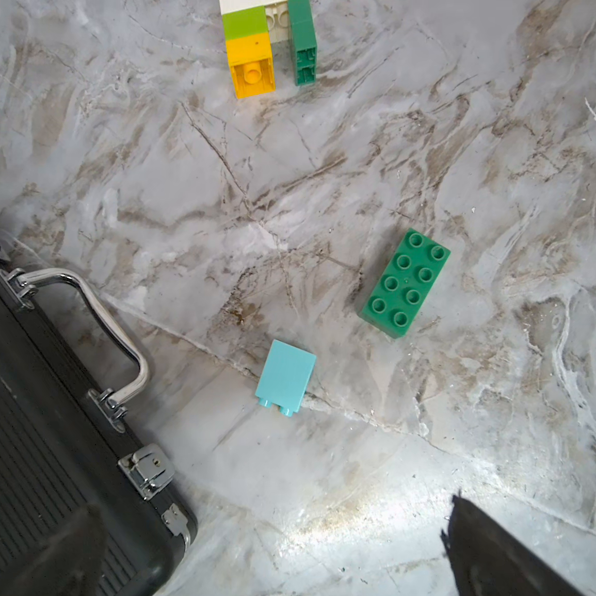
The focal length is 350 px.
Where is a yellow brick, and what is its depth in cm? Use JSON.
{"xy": [248, 50], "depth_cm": 24.7}
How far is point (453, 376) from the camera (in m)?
0.243
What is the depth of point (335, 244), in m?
0.259
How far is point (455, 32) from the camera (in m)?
0.272
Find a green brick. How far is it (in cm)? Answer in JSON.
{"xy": [403, 287], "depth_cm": 23.3}
